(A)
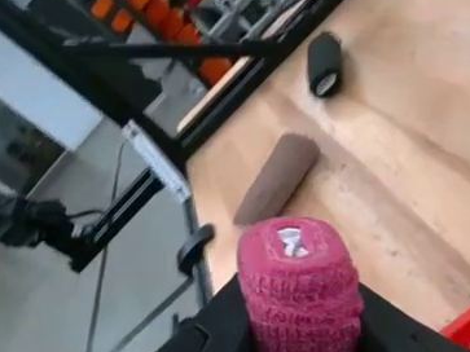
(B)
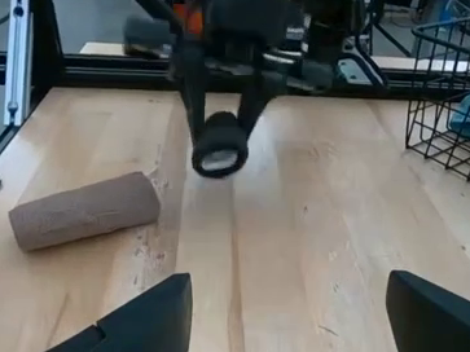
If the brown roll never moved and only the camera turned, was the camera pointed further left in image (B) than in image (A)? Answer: no
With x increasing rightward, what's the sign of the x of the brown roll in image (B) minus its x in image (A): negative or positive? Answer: negative
